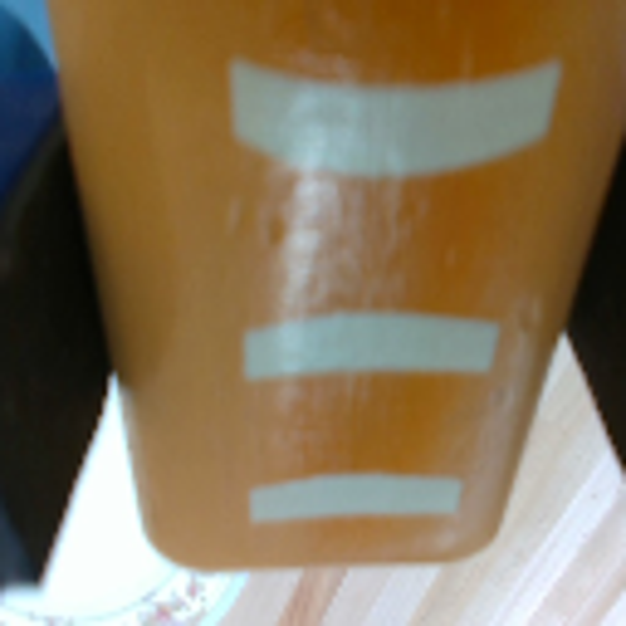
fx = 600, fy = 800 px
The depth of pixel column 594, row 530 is 0.455 m.
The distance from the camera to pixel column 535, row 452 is 0.422 m.
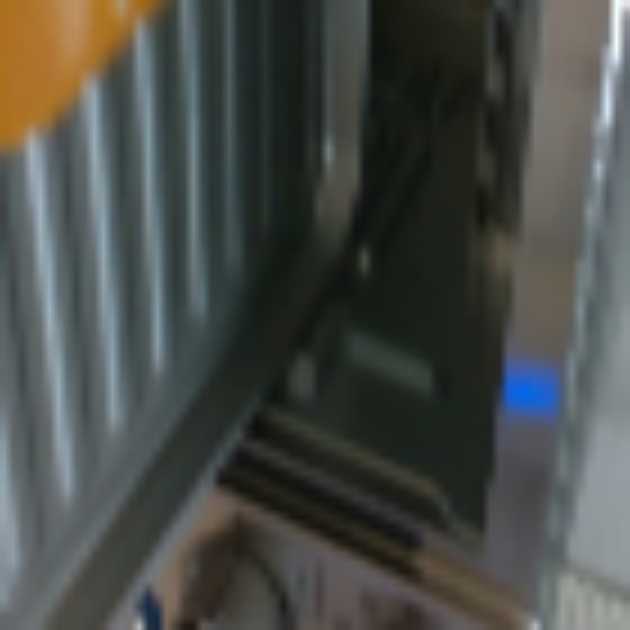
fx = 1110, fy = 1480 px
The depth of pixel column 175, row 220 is 0.331 m.
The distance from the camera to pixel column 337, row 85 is 0.395 m.
